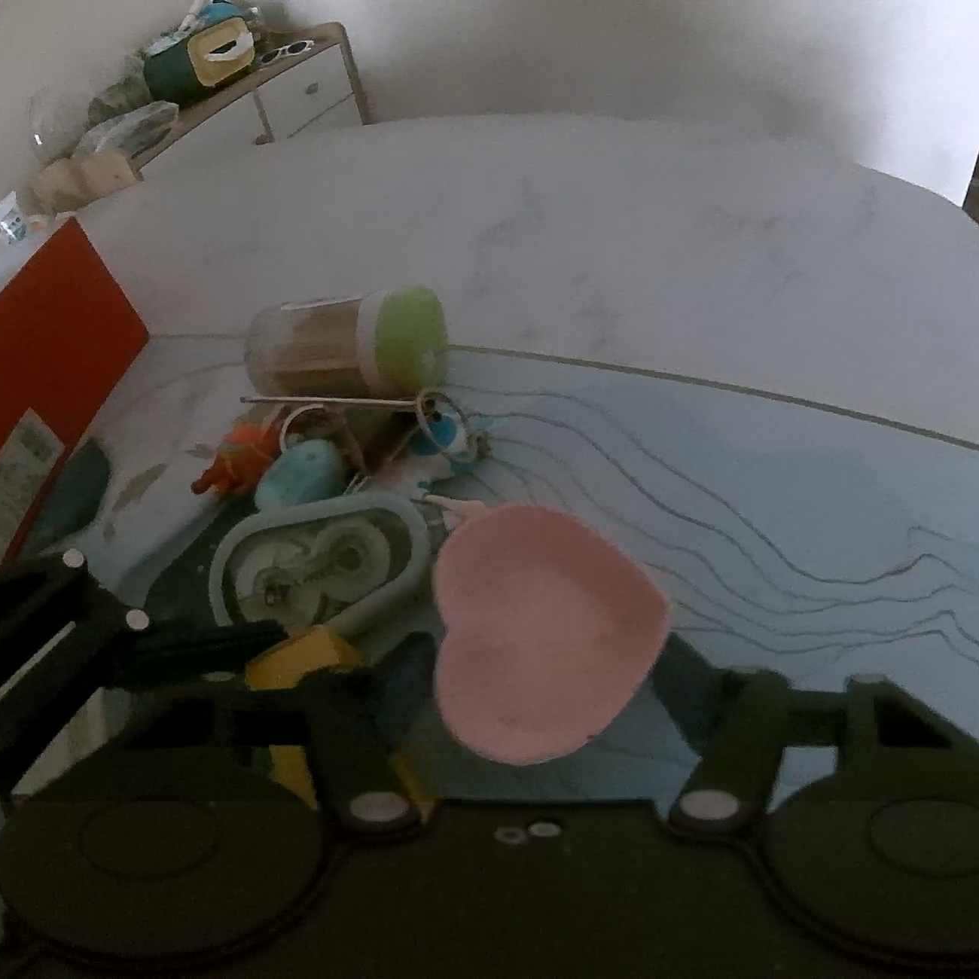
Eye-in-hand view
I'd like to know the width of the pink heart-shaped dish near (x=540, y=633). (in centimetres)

It's about 5.4 centimetres across.

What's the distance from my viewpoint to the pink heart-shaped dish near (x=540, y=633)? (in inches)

Approximately 5.5 inches.

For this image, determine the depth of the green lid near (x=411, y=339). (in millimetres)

The camera is 196 millimetres from the green lid near (x=411, y=339).

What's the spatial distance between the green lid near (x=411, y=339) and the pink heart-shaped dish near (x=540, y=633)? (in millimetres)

About 120 millimetres.

